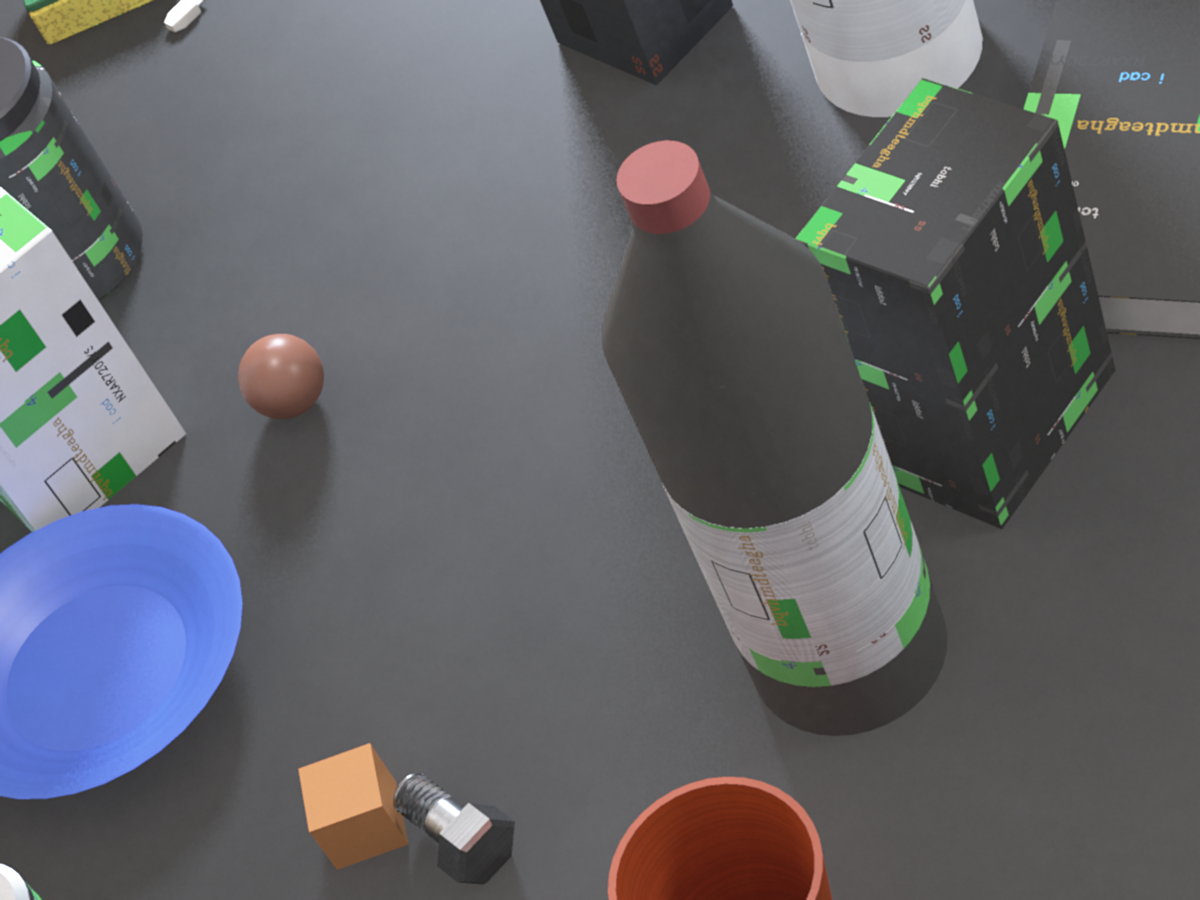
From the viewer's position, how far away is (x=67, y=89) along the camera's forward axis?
5.219 feet

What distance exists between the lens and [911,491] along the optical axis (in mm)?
1236

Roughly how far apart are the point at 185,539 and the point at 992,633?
0.400m

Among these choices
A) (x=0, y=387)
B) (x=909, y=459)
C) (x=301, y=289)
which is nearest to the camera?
(x=909, y=459)

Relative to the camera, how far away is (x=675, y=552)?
49.43 inches

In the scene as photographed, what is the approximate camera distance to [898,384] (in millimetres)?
1163

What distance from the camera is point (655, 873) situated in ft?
3.480

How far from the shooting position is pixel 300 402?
4.444 feet

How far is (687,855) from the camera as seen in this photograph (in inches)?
42.13

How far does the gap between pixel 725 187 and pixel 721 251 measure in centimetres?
41.8

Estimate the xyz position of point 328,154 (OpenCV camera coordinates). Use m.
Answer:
(-0.148, -0.161, 1.491)

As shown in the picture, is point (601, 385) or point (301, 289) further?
point (301, 289)

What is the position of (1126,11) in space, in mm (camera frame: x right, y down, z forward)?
(259, -216, 1343)

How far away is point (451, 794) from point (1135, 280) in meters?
0.386

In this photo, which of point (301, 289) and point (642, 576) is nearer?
point (642, 576)

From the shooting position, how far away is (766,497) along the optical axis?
1.038 meters

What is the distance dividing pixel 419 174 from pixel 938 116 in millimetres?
399
